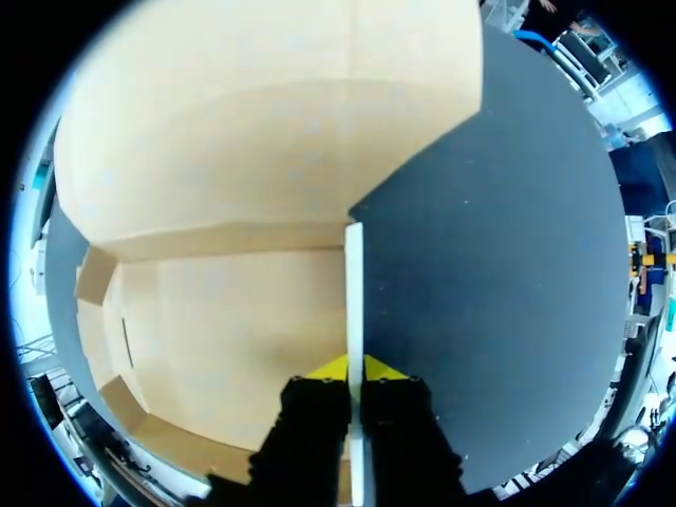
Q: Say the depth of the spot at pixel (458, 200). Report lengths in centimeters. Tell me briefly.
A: Estimated at 11.6 cm.
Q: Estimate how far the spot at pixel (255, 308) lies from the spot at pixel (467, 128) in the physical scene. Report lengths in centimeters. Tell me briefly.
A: 18.1 cm
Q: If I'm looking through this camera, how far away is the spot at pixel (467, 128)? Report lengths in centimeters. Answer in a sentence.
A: Its depth is about 11.7 cm.
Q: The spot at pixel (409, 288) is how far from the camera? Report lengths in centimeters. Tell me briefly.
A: 11.3 cm.
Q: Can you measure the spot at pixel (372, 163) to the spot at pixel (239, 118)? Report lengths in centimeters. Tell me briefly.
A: Approximately 9.8 cm.
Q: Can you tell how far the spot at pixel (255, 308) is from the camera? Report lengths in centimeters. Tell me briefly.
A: Estimated at 11.1 cm.
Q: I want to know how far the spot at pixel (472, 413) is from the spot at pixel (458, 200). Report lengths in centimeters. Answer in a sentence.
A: The distance is about 14.3 cm.
